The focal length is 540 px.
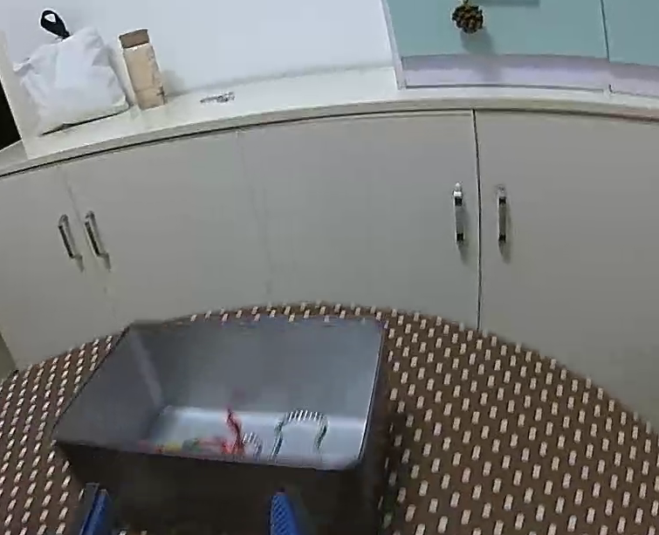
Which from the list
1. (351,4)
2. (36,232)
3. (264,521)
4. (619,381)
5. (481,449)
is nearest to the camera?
(264,521)

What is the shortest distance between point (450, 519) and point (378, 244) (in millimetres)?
697

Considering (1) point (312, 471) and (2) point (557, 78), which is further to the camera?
(2) point (557, 78)

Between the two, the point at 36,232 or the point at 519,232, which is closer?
the point at 519,232

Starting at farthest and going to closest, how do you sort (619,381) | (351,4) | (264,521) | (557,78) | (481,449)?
(351,4)
(619,381)
(557,78)
(481,449)
(264,521)

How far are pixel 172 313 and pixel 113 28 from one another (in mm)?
790

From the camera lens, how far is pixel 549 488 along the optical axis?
0.783ft

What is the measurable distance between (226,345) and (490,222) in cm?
66.2

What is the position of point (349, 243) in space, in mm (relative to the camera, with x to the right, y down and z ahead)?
(35, -42, 919)

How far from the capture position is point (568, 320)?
0.893m

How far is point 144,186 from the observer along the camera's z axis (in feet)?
3.084

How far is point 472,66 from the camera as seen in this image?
0.841 m

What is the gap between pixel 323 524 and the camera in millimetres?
200

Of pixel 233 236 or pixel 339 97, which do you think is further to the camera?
pixel 233 236

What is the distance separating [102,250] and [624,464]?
1.000 m

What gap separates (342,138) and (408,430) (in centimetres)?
62.7

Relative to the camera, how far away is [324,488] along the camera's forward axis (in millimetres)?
189

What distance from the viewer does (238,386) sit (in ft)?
0.959

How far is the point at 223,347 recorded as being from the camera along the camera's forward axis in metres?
0.281

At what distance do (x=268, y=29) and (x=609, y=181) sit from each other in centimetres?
82.2

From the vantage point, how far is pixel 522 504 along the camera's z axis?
23.1 cm

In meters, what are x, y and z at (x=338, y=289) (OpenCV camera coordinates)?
(0.015, 0.038, 0.962)

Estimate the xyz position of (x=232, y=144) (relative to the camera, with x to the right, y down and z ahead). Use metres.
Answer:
(-0.152, -0.206, 0.876)
